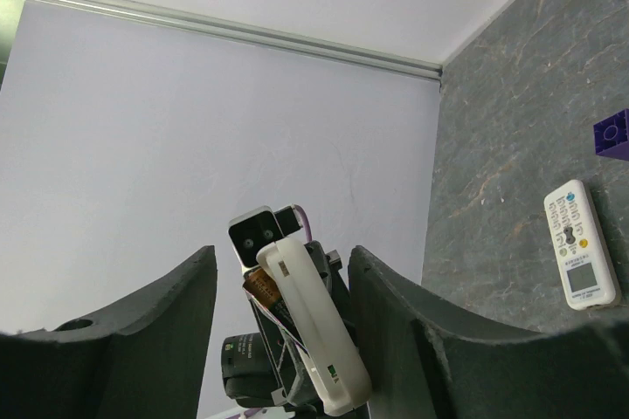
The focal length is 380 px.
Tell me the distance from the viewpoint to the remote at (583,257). about 367 millimeters
